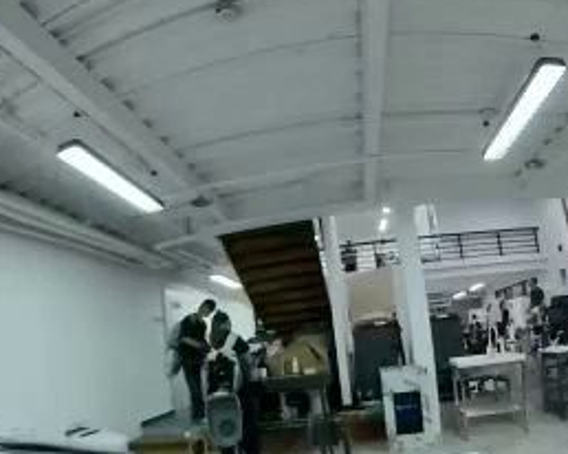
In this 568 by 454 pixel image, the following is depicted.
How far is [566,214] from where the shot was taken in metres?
5.057

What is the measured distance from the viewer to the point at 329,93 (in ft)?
8.377

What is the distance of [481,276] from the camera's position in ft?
16.730

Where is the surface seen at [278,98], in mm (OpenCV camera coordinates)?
(-52, -959, 2573)

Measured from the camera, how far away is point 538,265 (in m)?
4.917

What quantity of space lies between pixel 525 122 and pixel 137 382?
5155mm

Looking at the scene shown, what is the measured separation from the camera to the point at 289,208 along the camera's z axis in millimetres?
4109

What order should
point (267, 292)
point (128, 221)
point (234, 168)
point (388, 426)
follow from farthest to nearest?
point (267, 292) → point (128, 221) → point (234, 168) → point (388, 426)

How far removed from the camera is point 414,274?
3.486 meters

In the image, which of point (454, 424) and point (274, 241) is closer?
point (454, 424)

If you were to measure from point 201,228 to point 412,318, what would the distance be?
2.841 m

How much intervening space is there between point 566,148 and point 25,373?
5.610 metres

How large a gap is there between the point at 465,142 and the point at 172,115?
8.614 ft

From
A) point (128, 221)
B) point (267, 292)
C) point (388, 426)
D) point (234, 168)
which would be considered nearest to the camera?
point (388, 426)

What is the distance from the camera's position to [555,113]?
253.3 centimetres

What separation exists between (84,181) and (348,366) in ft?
11.441

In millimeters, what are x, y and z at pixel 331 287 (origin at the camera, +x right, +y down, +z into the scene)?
(583, 736, 4085)

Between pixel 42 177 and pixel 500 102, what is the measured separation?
404.4 centimetres

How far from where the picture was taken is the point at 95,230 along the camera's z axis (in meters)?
3.567

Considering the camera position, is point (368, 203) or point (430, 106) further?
point (368, 203)

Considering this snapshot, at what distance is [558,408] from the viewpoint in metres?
2.564

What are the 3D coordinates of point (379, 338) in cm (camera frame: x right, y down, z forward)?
(110.2, 124.6, 357.1)

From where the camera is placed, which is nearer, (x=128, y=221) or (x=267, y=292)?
(x=128, y=221)
